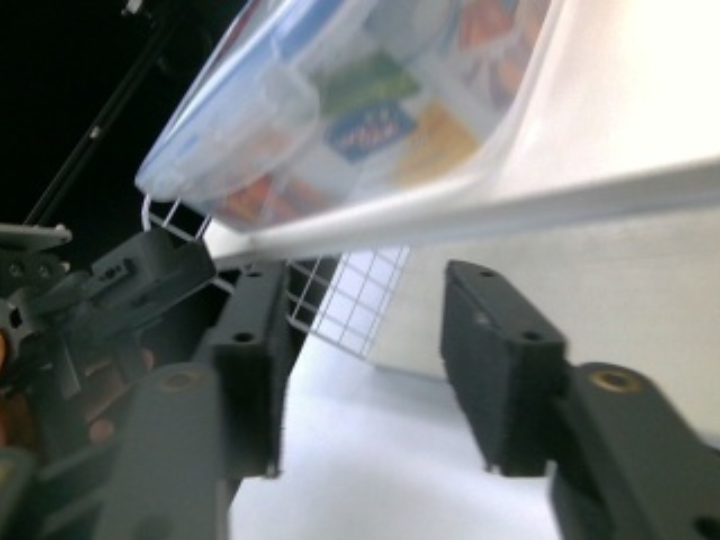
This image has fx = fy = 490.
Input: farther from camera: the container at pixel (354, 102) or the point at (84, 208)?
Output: the point at (84, 208)
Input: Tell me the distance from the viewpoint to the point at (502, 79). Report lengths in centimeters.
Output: 13.6 centimeters
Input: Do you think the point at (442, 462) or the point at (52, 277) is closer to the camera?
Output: the point at (52, 277)
